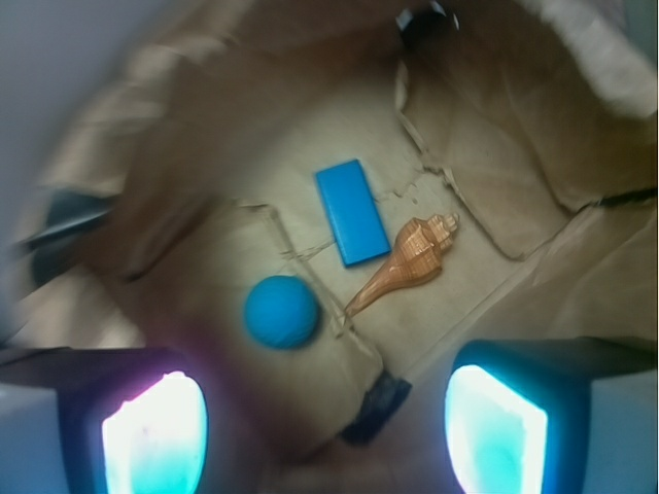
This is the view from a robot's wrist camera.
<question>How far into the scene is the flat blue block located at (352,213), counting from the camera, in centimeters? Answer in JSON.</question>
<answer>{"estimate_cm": 20.6}</answer>
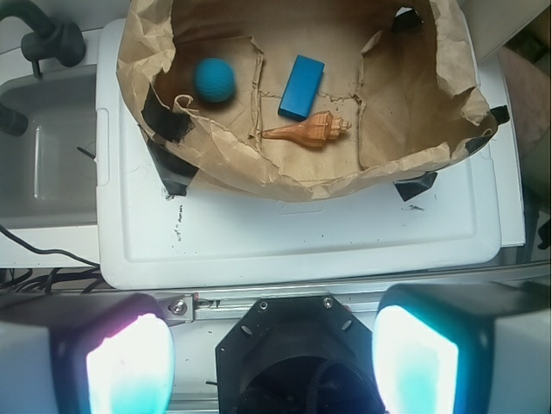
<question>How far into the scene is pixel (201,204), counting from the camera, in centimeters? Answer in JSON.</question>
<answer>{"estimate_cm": 28.9}</answer>
